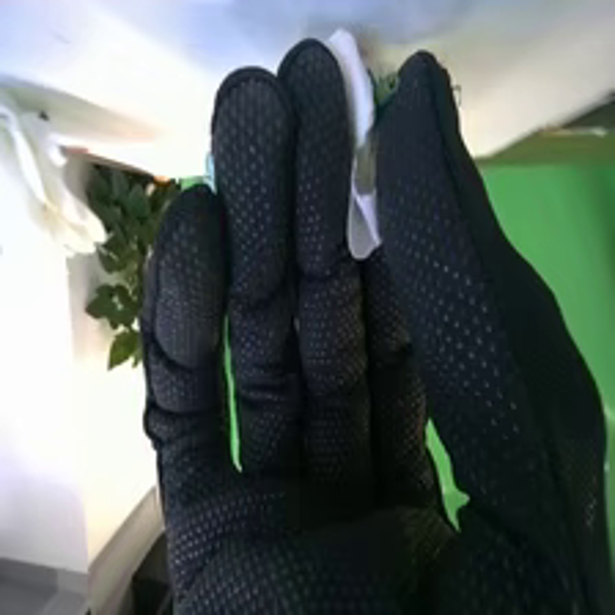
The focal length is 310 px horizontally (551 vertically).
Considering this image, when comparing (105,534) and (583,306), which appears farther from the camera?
(105,534)

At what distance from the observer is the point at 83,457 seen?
8.642ft

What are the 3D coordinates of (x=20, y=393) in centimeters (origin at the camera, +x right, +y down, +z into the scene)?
(-239.8, 41.3, 254.6)

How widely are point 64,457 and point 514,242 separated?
10.676 ft

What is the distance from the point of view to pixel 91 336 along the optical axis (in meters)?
2.614

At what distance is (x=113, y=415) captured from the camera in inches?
116.03

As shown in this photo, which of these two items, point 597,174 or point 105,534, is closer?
point 597,174

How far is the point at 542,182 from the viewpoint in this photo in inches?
38.27

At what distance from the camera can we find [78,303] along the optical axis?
8.083ft

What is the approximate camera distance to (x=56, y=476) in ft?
8.539

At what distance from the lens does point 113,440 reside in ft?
9.763

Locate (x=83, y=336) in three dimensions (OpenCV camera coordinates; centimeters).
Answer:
(-187.2, 14.5, 253.8)

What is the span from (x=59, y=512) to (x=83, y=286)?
3.741ft

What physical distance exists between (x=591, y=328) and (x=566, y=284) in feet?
0.366

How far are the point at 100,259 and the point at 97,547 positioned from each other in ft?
4.967

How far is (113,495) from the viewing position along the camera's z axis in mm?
3032

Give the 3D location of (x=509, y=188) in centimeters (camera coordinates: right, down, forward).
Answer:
(64.3, -21.3, 99.6)

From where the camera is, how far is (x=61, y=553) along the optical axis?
269.0cm

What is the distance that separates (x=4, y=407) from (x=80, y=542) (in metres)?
0.888

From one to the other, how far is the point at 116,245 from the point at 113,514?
1.555 meters
